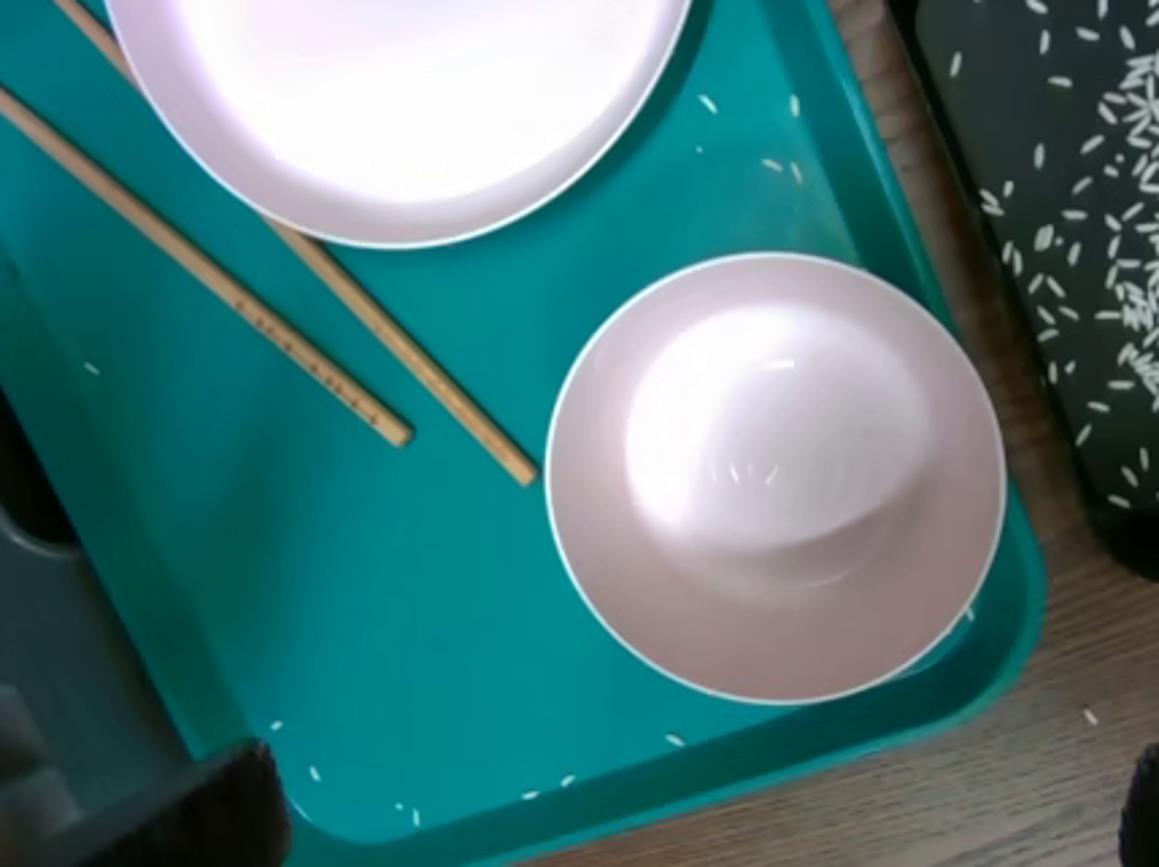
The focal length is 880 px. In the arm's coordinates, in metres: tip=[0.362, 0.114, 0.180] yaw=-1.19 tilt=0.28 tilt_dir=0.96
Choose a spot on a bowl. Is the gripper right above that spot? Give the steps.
Bowl: at (776, 474)
Spot straight below the gripper: (795, 468)
Offset right in the picture ≈ -0.005 m
Offset up in the picture ≈ -0.002 m
Picture right, in the arm's axes = (cos(yaw), sin(yaw)) = (cos(-1.19), sin(-1.19)) = (0.372, -0.928)
Picture up, in the arm's axes = (-sin(yaw), cos(yaw)) = (0.928, 0.372)
Move = offset right * picture right + offset up * picture up = -0.005 * (0.372, -0.928) + (-0.002) * (0.928, 0.372) = (-0.004, 0.004) m
Target = tip + move = (0.362, 0.114) + (-0.004, 0.004) = (0.358, 0.118) m
Distance to move = sqrt((-0.004)^2 + 0.004^2) = 0.006 m
Lined up (within 0.02 m)? 0.006 < 0.02, so yes
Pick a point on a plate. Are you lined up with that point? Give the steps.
Plate: at (398, 109)
Spot straight below the gripper: (795, 468)
Offset right in the picture ≈ -0.127 m
Offset up in the picture ≈ 0.109 m
Picture right, in the arm's axes = (cos(yaw), sin(yaw)) = (cos(-1.19), sin(-1.19)) = (0.372, -0.928)
Picture up, in the arm's axes = (-sin(yaw), cos(yaw)) = (0.928, 0.372)
Move = offset right * picture right + offset up * picture up = -0.127 * (0.372, -0.928) + 0.109 * (0.928, 0.372) = (0.054, 0.158) m
Target = tip + move = (0.362, 0.114) + (0.054, 0.158) = (0.416, 0.272) m
Distance to move = sqrt(0.054^2 + 0.158^2) = 0.167 m
Lined up (within 0.02 m)? 0.167 >= 0.02, so no
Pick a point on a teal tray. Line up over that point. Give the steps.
Teal tray: at (363, 625)
Spot straight below the gripper: (795, 468)
Offset right in the picture ≈ -0.153 m
Offset up in the picture ≈ -0.065 m
Picture right, in the arm's axes = (cos(yaw), sin(yaw)) = (cos(-1.19), sin(-1.19)) = (0.372, -0.928)
Picture up, in the arm's axes = (-sin(yaw), cos(yaw)) = (0.928, 0.372)
Move = offset right * picture right + offset up * picture up = -0.153 * (0.372, -0.928) + (-0.065) * (0.928, 0.372) = (-0.117, 0.118) m
Target = tip + move = (0.362, 0.114) + (-0.117, 0.118) = (0.245, 0.232) m
Distance to move = sqrt((-0.117)^2 + 0.118^2) = 0.166 m
Lined up to begin with (within 0.02 m)? 0.166 >= 0.02, so no
